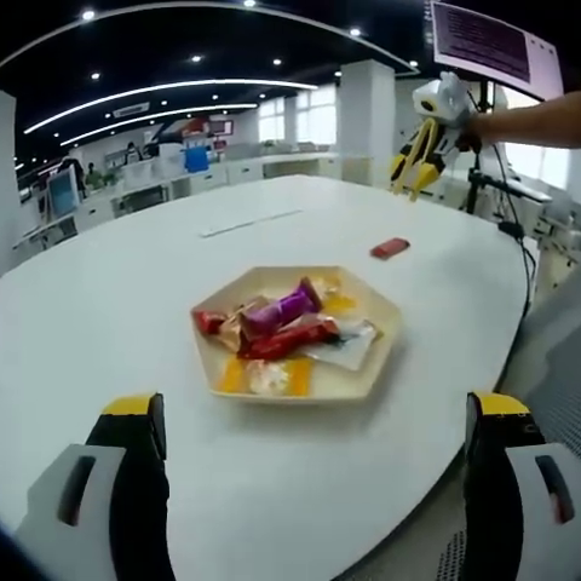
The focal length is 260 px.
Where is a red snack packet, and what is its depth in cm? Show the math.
Location: (272, 347)
Opposite edges: (243, 358), (335, 324)
Apparent size = √((335 − 243)² + (358 − 324)²) = 98 px
Real size ≈ 9.0 cm
Depth = focal length × real size ÷ apparent size = 260 × 9.0 ÷ 98 = 23.9 cm
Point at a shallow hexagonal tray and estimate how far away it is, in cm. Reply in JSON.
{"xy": [334, 384], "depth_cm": 20.7}
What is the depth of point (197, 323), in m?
0.247
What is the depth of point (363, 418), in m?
0.186
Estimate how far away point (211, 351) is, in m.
0.230
